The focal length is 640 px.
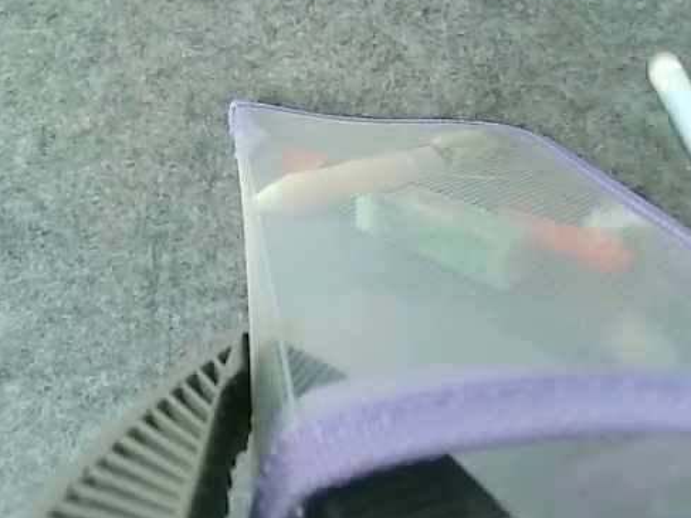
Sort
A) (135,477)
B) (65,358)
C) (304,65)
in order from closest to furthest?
(135,477) → (65,358) → (304,65)

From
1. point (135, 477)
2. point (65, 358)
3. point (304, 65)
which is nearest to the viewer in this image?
point (135, 477)

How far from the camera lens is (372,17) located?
29.2 centimetres

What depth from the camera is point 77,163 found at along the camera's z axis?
0.28 metres

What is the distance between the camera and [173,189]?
0.28 m

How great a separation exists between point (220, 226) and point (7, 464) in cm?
13.2

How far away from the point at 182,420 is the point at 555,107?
238 mm

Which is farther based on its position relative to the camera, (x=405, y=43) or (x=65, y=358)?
(x=405, y=43)

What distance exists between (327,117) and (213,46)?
0.204 feet

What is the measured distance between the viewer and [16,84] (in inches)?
11.19

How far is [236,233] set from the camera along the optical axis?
27.5cm

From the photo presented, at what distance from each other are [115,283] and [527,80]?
7.90 inches

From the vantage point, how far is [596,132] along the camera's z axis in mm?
285

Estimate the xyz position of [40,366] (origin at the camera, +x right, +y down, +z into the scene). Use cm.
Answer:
(-12.9, 4.6, 26.5)

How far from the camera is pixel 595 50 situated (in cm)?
29.1

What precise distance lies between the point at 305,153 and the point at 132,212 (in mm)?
82

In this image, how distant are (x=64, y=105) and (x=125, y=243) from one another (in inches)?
2.79

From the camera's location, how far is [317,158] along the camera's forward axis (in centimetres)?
25.9

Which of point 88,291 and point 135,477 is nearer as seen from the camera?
point 135,477

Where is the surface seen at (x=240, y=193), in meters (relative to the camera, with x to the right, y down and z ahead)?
(-0.046, -0.029, 0.278)

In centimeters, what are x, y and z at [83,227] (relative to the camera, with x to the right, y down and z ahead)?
(-11.5, -1.4, 27.4)

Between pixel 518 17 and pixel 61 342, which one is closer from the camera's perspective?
pixel 61 342

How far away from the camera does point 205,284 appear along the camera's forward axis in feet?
0.89
